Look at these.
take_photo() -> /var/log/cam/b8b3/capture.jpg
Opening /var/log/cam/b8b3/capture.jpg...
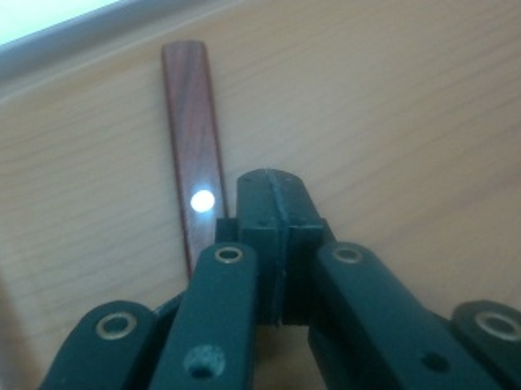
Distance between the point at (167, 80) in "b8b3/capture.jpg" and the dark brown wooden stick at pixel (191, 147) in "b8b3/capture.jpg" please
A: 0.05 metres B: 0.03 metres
B
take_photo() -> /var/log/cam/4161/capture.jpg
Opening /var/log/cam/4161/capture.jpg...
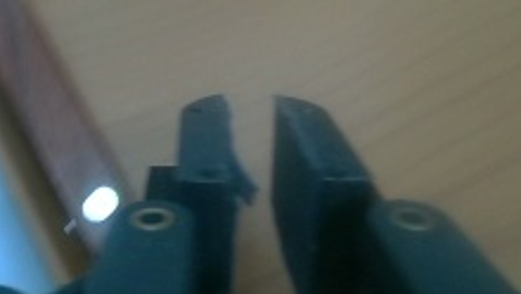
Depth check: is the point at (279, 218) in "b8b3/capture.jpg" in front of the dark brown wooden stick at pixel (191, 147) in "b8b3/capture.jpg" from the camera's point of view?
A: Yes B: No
A
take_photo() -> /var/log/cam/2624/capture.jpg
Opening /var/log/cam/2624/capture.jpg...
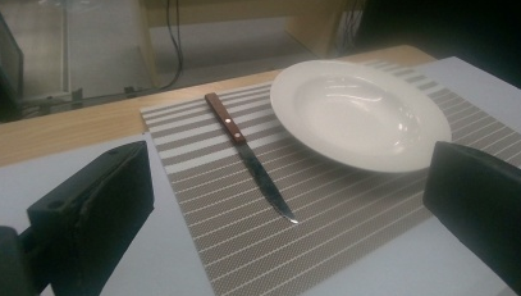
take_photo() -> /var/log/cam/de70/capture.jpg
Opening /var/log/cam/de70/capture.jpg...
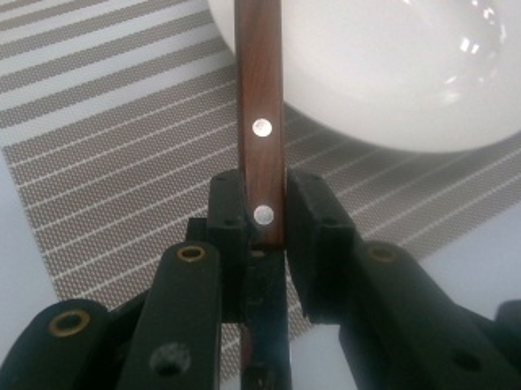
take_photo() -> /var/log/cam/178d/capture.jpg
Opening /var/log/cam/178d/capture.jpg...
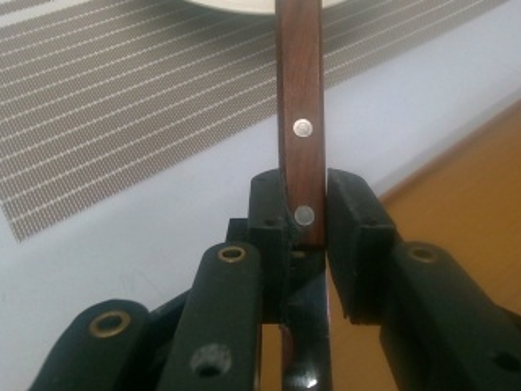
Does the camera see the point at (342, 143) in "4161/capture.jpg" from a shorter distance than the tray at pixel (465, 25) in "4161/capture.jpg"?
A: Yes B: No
A
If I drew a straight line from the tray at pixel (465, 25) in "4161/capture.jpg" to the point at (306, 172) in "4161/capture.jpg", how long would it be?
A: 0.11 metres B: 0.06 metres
A
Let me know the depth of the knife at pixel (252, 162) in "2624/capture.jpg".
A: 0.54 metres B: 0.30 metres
B
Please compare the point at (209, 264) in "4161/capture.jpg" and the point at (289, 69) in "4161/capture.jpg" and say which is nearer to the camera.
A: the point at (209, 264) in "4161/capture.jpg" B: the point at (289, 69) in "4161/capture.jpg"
A
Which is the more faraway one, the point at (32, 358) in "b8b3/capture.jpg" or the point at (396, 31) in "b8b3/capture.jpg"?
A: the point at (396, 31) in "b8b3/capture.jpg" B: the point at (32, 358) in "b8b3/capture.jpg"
A
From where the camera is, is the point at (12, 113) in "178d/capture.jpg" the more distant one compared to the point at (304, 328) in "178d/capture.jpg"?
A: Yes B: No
A
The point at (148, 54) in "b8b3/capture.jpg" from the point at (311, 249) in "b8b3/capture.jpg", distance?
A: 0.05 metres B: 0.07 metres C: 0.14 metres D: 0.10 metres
D
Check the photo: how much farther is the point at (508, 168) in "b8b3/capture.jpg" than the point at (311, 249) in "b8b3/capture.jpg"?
0.06 metres
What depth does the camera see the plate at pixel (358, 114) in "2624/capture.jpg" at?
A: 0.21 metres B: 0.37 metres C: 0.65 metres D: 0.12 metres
B
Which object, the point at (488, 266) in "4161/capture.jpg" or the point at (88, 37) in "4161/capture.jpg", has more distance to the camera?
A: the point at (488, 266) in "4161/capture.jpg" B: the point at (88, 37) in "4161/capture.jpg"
B
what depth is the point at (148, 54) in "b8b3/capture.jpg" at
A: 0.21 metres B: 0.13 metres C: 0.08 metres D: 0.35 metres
B
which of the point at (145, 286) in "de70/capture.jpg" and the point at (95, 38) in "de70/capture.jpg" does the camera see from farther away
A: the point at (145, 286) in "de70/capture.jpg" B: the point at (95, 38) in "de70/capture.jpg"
B
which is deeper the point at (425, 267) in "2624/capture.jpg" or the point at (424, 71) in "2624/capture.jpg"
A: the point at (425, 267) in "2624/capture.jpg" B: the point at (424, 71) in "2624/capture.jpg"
B
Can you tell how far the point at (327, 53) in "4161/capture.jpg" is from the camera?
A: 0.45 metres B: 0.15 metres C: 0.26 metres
B
